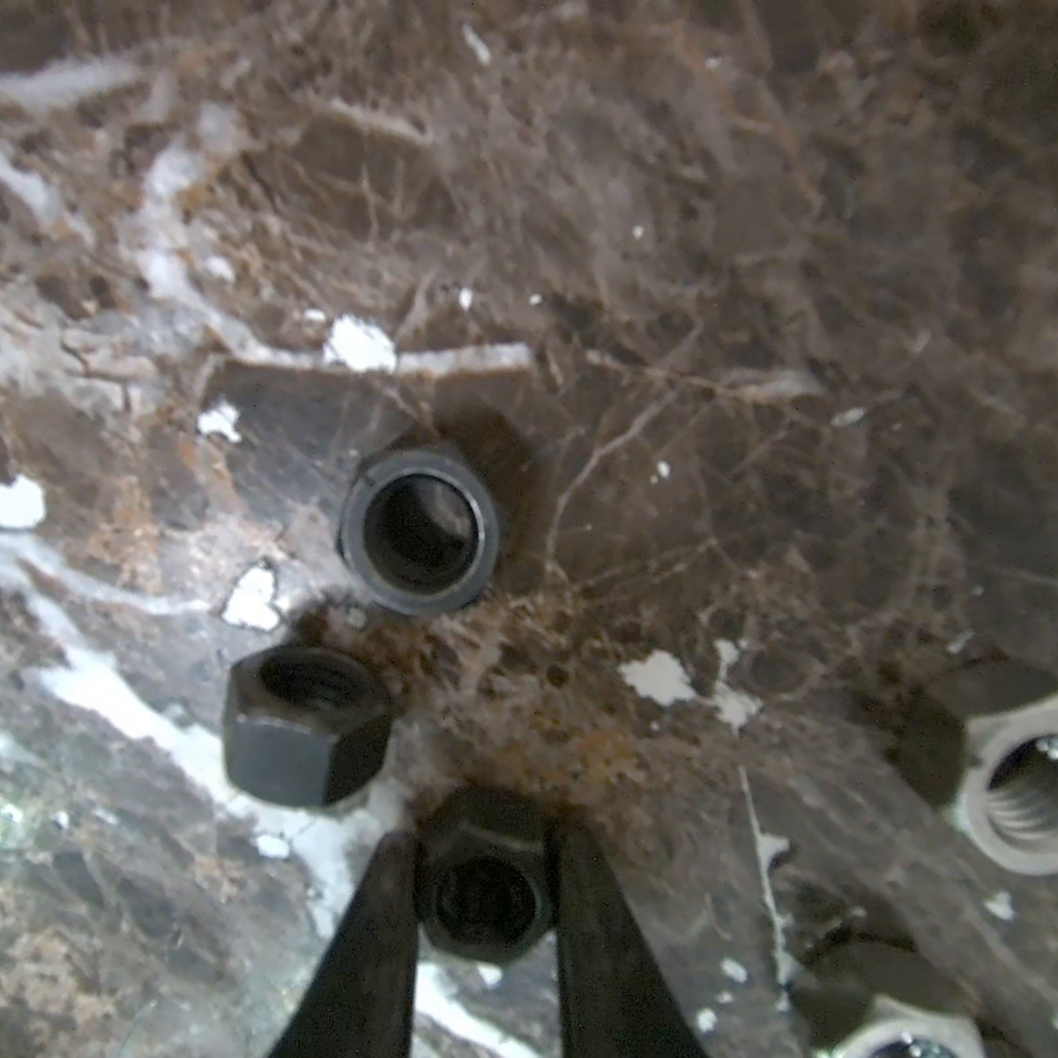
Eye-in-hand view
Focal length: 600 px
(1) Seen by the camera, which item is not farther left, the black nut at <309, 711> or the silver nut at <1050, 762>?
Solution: the silver nut
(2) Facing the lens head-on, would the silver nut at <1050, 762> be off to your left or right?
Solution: left
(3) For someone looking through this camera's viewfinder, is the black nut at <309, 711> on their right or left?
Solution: left
